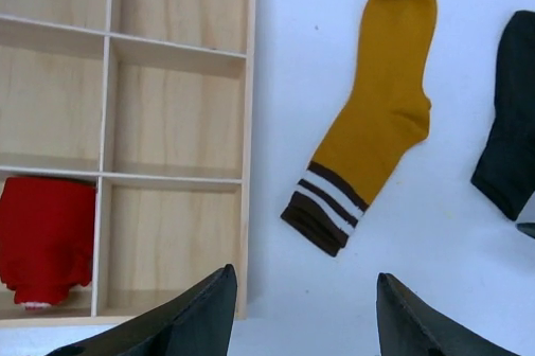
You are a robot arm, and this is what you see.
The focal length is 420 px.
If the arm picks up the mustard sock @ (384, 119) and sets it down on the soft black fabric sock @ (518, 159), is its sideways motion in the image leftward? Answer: No
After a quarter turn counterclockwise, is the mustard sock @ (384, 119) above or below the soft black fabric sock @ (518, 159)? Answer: Below
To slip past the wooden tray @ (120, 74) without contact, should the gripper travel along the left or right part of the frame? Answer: Right
